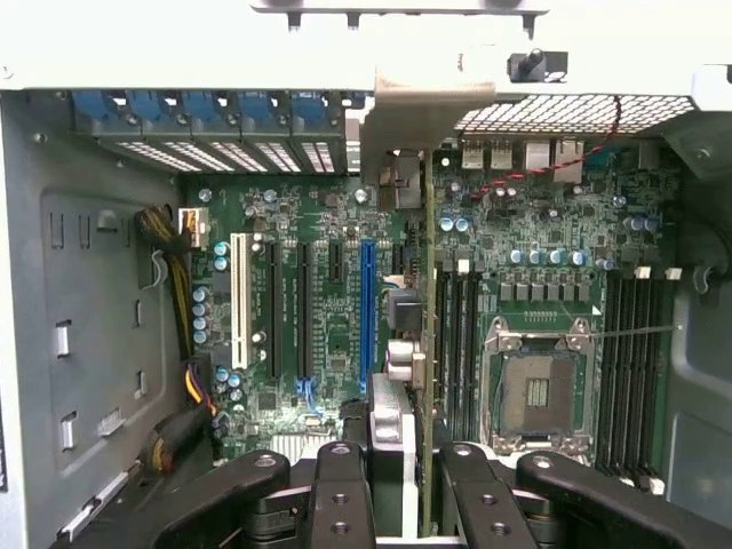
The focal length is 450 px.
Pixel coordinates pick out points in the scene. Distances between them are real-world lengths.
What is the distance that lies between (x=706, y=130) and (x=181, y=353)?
32.0 centimetres

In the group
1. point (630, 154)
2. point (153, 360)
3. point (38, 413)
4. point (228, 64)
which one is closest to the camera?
point (228, 64)

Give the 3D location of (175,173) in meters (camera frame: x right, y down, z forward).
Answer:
(-0.117, -0.066, 0.276)

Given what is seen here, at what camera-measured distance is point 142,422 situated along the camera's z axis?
0.24 meters

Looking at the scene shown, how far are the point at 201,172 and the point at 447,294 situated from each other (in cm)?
17.5

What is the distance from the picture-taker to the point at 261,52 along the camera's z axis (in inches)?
5.49

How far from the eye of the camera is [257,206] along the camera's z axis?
11.46 inches

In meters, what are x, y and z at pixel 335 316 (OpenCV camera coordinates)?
(-0.019, 0.024, 0.298)

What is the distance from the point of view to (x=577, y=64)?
0.468ft

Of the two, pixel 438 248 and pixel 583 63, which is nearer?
pixel 583 63

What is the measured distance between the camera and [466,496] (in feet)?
0.28

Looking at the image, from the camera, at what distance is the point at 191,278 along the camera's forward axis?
292mm

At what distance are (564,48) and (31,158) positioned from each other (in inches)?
7.32

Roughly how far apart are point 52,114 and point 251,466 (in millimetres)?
156

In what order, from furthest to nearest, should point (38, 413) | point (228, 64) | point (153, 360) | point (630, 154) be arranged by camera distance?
point (630, 154)
point (153, 360)
point (38, 413)
point (228, 64)

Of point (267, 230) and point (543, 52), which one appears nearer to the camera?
point (543, 52)

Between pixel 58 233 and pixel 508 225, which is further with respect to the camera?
pixel 508 225

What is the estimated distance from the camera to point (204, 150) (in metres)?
0.21

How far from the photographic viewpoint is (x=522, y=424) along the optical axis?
11.95 inches

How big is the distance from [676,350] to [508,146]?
7.13 inches

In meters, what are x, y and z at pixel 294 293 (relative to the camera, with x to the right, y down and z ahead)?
(-0.046, 0.009, 0.295)

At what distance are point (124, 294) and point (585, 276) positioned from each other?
278mm

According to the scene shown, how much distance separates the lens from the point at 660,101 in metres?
0.20
